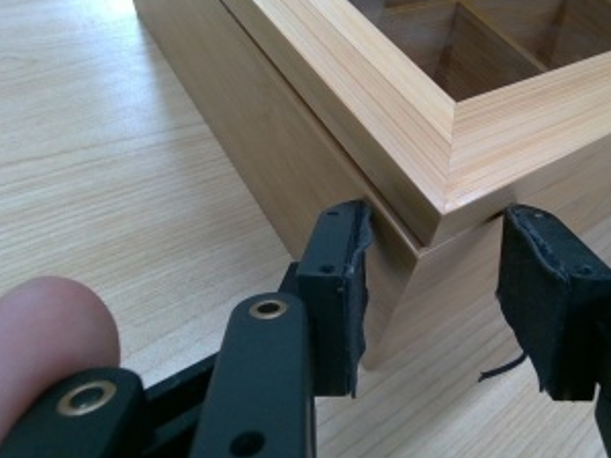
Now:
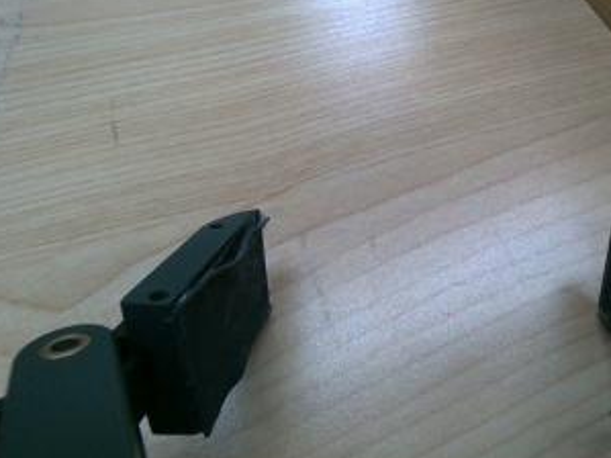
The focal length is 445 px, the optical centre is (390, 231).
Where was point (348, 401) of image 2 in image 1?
out of view
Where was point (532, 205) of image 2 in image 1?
hidden
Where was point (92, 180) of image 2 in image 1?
out of view
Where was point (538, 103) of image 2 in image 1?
[191, 285]
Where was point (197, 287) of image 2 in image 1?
on the gripper
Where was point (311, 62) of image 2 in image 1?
out of view
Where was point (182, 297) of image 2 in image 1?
on the gripper
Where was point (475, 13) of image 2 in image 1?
[142, 204]
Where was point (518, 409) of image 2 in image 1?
out of view
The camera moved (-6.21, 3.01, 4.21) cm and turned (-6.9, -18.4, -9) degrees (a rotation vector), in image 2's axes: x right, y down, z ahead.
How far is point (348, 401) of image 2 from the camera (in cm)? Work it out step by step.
Match in image 1: out of view, so can't triangulate
Depth by eye ≈ 9.4 cm
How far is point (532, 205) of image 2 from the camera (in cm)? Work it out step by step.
Match in image 1: hidden, so can't triangulate
Depth by eye ≈ 11.6 cm
